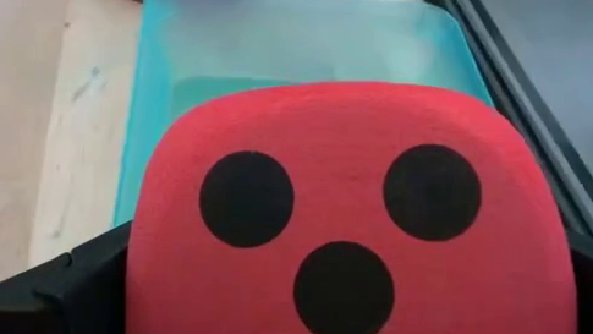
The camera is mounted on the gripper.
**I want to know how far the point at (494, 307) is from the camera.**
Roughly 6.6 centimeters.

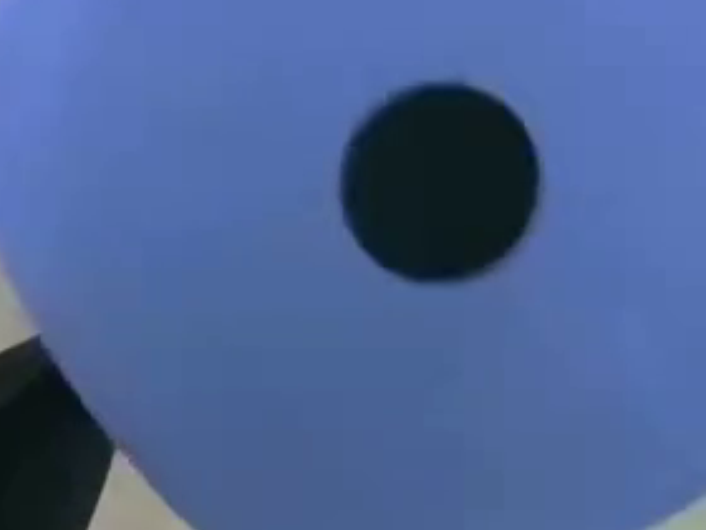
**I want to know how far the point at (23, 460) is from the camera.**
Roughly 8.0 centimeters.

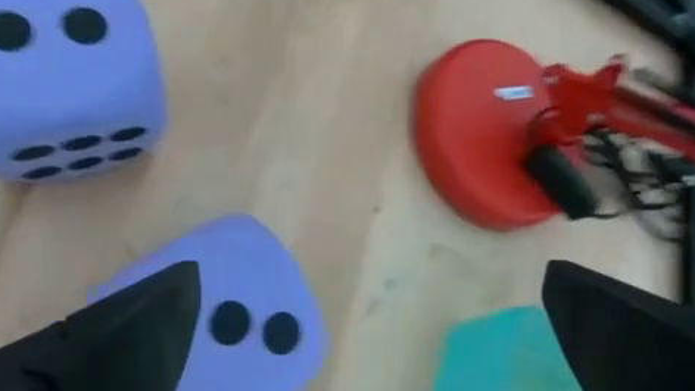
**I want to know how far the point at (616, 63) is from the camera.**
Roughly 29.8 centimeters.

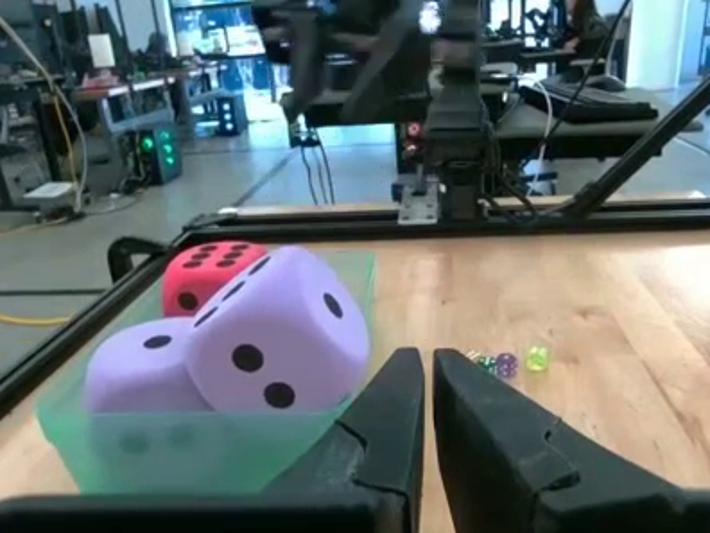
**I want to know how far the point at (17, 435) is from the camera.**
Roughly 42.9 centimeters.

